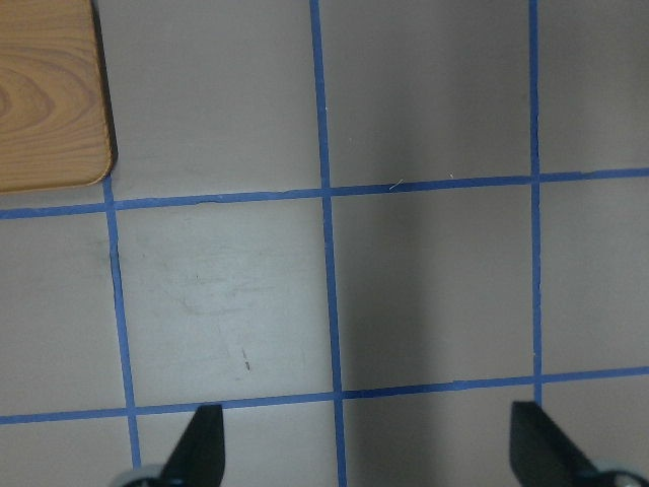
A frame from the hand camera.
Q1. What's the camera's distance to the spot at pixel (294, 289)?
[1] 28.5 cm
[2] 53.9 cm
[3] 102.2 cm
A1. 2

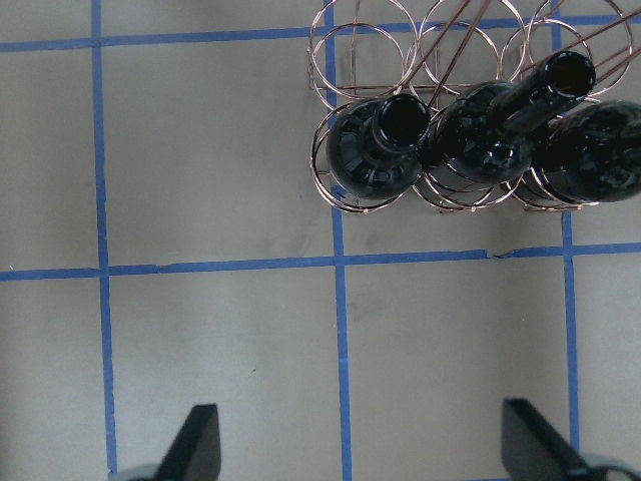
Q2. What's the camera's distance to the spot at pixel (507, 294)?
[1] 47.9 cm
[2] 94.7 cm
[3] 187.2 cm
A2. 1

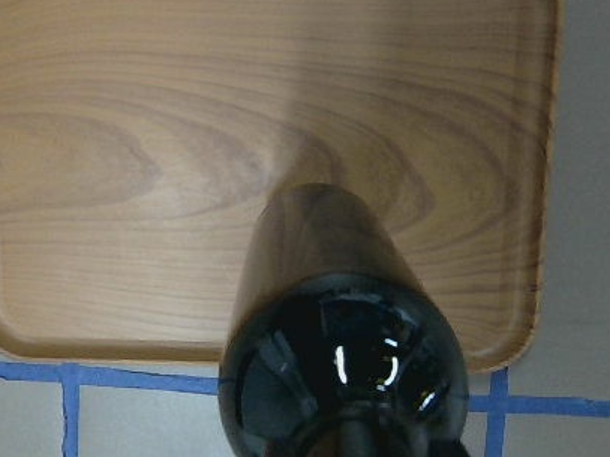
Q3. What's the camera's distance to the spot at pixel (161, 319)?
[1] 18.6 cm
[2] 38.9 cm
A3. 2

